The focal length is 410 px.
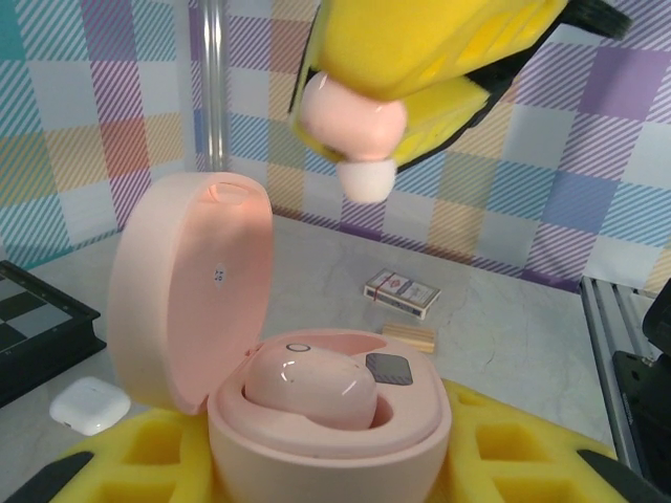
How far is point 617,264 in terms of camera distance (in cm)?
65.6

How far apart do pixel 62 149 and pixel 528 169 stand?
2.321 feet

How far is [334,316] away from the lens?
0.518 meters

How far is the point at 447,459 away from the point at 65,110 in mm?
688

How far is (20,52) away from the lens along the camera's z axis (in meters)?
0.508

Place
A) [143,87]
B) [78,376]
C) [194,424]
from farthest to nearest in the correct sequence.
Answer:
1. [143,87]
2. [78,376]
3. [194,424]

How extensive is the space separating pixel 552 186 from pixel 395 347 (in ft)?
2.222

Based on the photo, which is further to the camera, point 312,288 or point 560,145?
point 560,145

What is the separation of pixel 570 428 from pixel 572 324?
0.659ft

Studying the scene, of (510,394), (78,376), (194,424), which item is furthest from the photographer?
(510,394)

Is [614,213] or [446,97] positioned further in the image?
[614,213]

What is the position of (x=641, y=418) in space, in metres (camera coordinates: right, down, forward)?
(0.303, 0.161, 0.396)

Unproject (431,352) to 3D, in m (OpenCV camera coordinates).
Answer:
(0.116, 0.114, 0.468)

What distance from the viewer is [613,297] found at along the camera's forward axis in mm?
627

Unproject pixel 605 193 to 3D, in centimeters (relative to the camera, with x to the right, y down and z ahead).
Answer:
(42.4, -9.2, 62.7)

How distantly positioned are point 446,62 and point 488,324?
1.669 feet

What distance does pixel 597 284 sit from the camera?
662 millimetres

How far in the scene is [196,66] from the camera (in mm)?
790

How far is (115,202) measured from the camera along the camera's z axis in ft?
2.268

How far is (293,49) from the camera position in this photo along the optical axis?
2.440 feet

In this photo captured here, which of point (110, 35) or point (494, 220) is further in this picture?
point (494, 220)

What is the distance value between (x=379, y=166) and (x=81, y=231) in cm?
69.1

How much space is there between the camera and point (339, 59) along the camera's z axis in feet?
0.233
